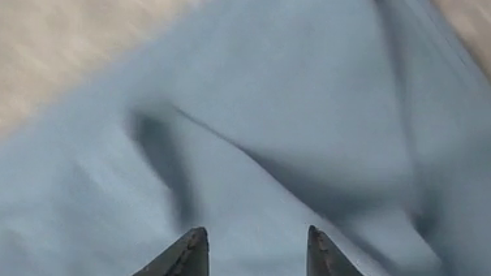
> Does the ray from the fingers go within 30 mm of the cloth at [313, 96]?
no
